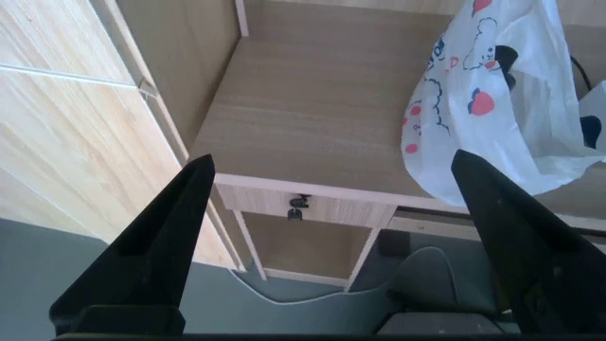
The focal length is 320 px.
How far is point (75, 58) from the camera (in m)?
0.367
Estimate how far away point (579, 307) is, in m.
0.071
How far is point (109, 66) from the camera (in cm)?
36.8
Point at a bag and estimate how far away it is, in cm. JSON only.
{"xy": [492, 95], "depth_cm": 34.1}
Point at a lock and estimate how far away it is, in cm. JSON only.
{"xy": [298, 203], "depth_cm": 48.1}
